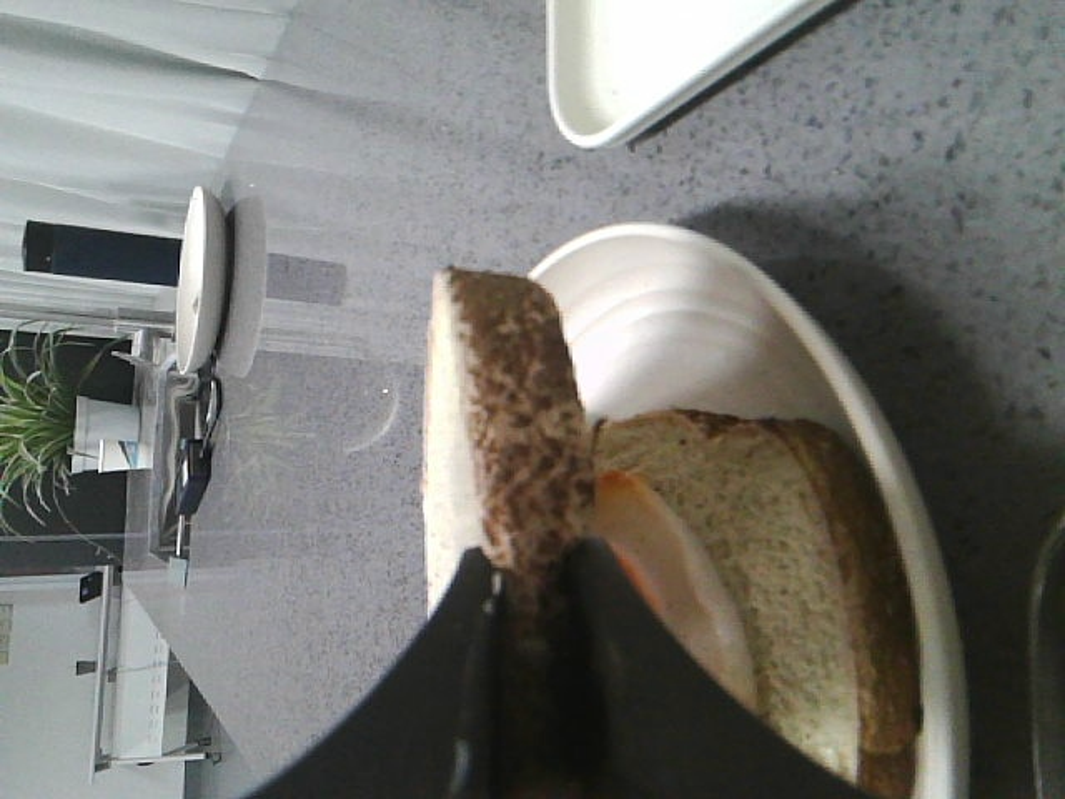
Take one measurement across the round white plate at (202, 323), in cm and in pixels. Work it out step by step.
Real size ≈ 20.1 cm
Opposite edges: (196, 369), (207, 191)
Size in the image = sqrt((207 - 196)^2 + (369 - 191)^2) = 178 px
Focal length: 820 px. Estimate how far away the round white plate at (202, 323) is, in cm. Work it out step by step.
Depth = focal length * real size / size in the image = 820 * 20.1 / 178 = 92.6 cm
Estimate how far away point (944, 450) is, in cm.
14.3
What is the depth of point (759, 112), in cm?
18.9
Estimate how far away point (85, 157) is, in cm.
102.5
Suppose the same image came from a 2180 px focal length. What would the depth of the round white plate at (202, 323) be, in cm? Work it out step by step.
Depth = focal length * real size / size in the image = 2180 * 20.1 / 178 = 246.2 cm
